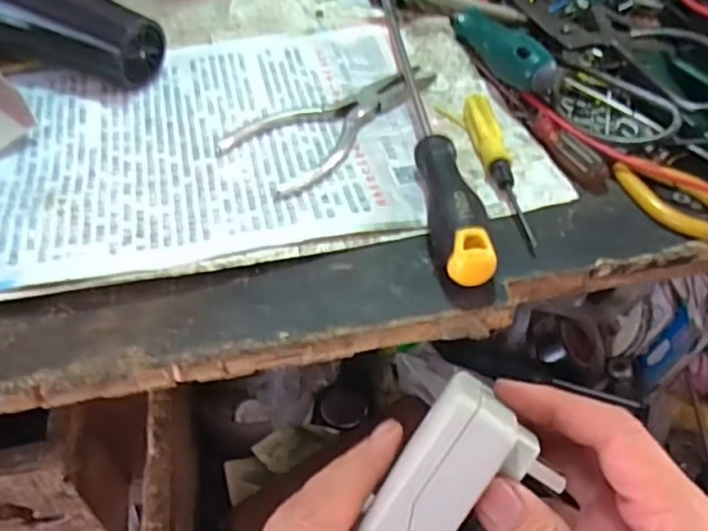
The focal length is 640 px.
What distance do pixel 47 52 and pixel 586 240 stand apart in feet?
1.177

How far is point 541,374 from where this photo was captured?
1.507 feet

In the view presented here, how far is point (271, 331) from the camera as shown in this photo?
0.965 feet

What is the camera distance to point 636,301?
1.549 ft

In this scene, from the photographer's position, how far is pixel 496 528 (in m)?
0.238

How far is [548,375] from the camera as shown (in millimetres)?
460

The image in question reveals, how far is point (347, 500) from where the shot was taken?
0.240 meters

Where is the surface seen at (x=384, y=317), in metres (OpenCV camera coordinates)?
(0.014, 0.024, 0.300)

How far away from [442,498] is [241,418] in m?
0.210

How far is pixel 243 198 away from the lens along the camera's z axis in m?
0.353

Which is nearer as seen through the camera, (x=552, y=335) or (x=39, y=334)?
(x=39, y=334)

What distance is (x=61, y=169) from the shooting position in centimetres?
36.9

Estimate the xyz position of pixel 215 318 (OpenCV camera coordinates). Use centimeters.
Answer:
(-6.4, 2.5, 30.0)

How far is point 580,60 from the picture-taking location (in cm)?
41.8

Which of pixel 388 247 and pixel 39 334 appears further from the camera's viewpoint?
pixel 388 247

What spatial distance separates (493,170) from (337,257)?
104mm

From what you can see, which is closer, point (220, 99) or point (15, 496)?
point (15, 496)

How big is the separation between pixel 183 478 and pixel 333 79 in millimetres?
266

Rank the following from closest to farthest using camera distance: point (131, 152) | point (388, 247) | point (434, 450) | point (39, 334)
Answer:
point (434, 450)
point (39, 334)
point (388, 247)
point (131, 152)

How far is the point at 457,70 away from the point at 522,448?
0.904 feet

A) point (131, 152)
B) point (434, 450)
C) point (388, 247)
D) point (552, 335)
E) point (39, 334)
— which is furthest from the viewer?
point (552, 335)

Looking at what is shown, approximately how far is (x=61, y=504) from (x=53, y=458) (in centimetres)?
3.6

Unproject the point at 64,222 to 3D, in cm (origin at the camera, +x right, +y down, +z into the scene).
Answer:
(-14.8, -2.2, 33.2)
